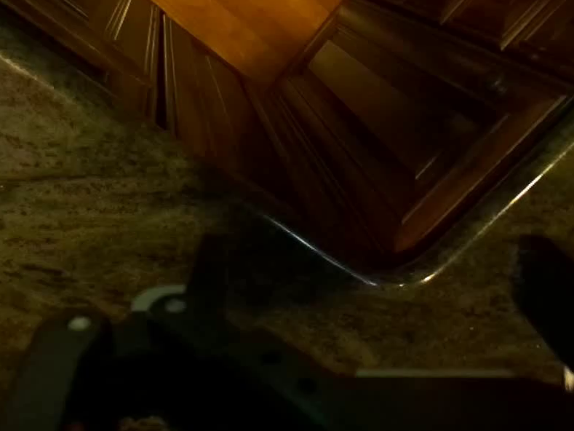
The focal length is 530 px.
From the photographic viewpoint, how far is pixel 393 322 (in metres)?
0.546

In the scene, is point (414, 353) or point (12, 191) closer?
point (12, 191)

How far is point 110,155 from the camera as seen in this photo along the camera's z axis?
0.421 meters

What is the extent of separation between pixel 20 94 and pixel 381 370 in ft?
1.425

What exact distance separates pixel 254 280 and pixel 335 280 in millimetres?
77

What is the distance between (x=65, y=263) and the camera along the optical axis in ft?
1.492

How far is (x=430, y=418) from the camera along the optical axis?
3.37 inches

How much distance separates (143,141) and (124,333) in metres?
0.331

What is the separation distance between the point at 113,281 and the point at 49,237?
67 millimetres

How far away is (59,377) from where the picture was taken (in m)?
0.092

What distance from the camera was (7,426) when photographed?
0.081 metres

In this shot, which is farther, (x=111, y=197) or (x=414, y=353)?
(x=414, y=353)

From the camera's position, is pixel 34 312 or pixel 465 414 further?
pixel 34 312

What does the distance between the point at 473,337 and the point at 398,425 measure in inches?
21.17

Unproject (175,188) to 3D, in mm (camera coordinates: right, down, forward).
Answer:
(-94, -23, 444)

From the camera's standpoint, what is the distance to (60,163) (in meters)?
0.415

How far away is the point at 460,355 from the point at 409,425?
1.786 feet

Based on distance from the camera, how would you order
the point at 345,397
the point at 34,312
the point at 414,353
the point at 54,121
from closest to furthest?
the point at 345,397, the point at 54,121, the point at 34,312, the point at 414,353

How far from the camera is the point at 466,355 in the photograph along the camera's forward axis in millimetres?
582

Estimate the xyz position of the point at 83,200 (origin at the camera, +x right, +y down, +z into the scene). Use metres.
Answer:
(-0.167, -0.012, 0.433)

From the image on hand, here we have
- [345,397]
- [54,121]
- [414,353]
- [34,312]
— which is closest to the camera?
[345,397]

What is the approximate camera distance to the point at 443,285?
0.534 metres

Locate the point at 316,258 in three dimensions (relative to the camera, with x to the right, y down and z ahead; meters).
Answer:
(0.027, 0.039, 0.498)
